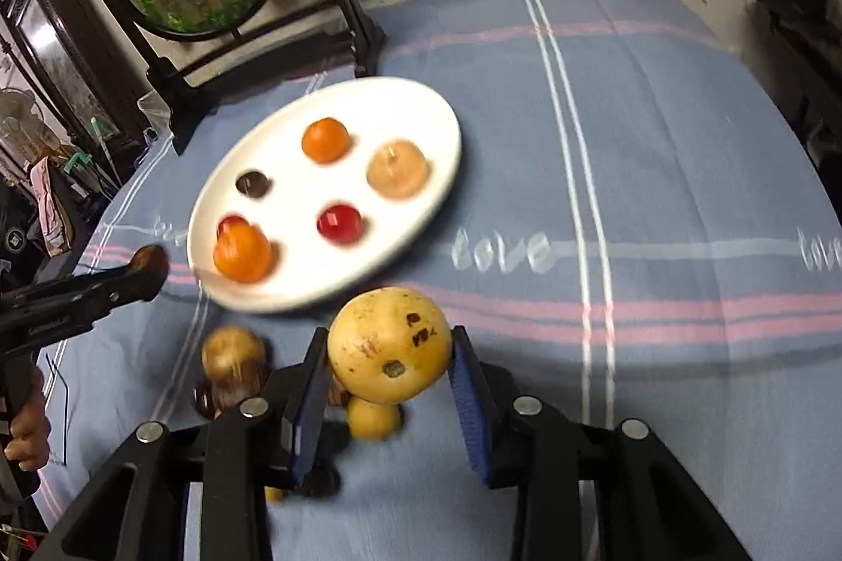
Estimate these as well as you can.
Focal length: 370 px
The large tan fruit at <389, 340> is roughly 4 cm across.
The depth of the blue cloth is 19 cm.
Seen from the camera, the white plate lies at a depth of 34 cm.
